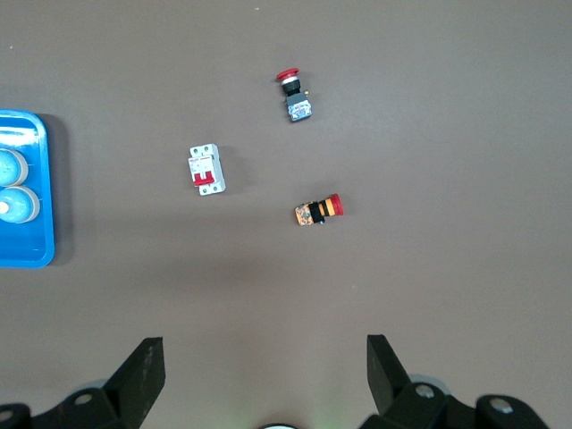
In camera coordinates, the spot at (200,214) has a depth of 60.5 centimeters.
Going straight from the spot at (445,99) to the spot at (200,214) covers 45.6 centimeters.
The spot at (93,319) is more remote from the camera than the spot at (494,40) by 8.7 centimeters.
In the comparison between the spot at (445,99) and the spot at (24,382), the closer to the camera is the spot at (445,99).
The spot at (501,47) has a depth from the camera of 55.4 centimeters.
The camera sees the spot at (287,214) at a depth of 60.3 centimeters.
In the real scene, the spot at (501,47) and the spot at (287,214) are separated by 44.2 centimeters, point to point.
